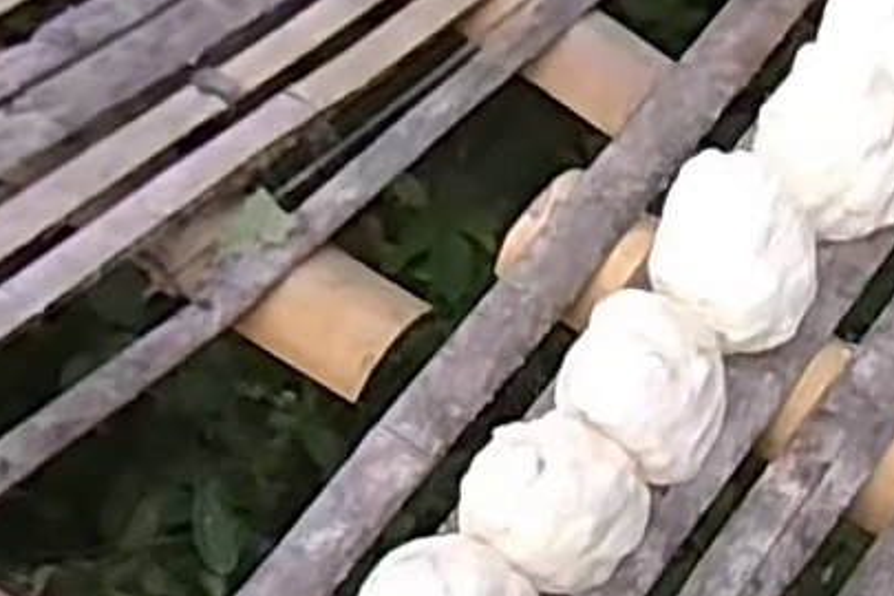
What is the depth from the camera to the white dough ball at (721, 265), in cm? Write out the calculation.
Opposite edges: (737, 148), (737, 357)
Real span across the line of sight ≈ 11.9 cm
Span in the image = 357 − 148 = 209 px
Focal length ≈ 1440 px
Depth = focal length × real span ÷ span in the image = 1440 × 11.9 ÷ 209 = 82.0 cm
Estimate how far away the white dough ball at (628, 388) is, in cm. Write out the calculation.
Opposite edges: (581, 330), (716, 438)
Real span across the line of sight ≈ 9.5 cm
Span in the image = √((716 − 581)² + (438 − 330)²) = 173 px
Depth = focal length × real span ÷ span in the image = 1440 × 9.5 ÷ 173 = 79.1 cm
